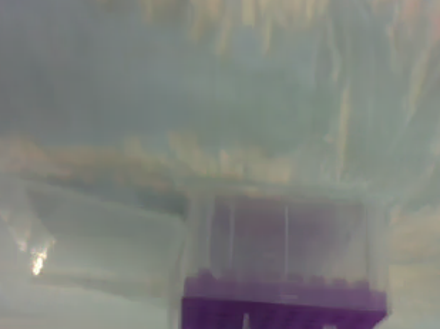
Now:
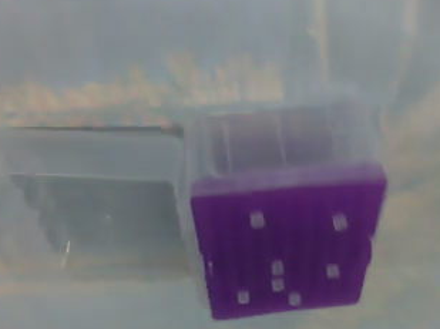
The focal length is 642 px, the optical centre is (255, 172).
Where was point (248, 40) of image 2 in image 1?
[262, 135]
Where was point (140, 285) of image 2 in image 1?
[117, 293]
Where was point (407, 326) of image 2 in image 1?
out of view
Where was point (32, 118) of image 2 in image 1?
[17, 162]
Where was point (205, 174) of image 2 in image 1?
[193, 258]
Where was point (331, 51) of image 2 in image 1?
[350, 155]
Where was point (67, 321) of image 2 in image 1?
[40, 307]
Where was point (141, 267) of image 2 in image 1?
[120, 281]
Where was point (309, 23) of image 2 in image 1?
[332, 131]
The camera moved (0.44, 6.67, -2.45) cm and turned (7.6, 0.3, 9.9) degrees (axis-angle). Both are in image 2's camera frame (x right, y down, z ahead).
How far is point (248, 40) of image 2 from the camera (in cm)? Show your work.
In image 1: (262, 135)
Lens distortion: small
With the camera's turn undone = (262, 135) rotated by (-7.6, -0.3, -9.9) degrees = (260, 220)
Shift in y = 220 − 40 = 180 px
Pixels from centre = 220 − 172 = 48 px
Depth = (focal length × move down − pixels from centre × move ahead) / shift = (642 × 6.67 − 48 × (-2.45)) / 180 = (4282.14 − (-117.6)) / 180 = 4399.74 / 180 = 24.4 cm
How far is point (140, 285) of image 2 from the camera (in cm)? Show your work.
In image 1: (117, 293)
Lens distortion: small
With the camera's turn undone = (117, 293) rotated by (-7.6, -0.3, -9.9) degrees = (140, 407)
Shift in y = 407 − 285 = 122 px
Pixels from centre = 407 − 172 = 235 px
Depth = (focal length × move down − pixels from centre × move ahead) / shift = (642 × 6.67 − 235 × (-2.45)) / 122 = (4282.14 − (-575.75)) / 122 = 4857.89 / 122 = 39.8 cm
